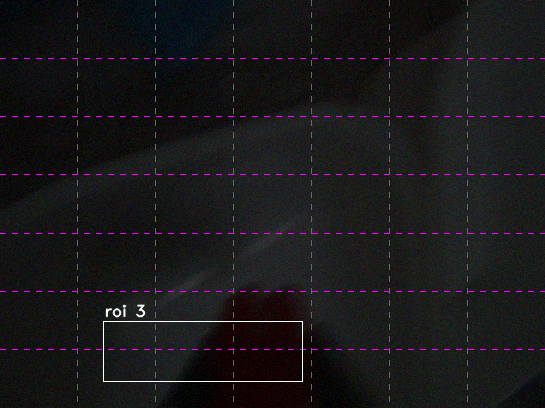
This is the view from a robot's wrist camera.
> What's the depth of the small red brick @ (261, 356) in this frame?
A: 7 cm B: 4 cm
A
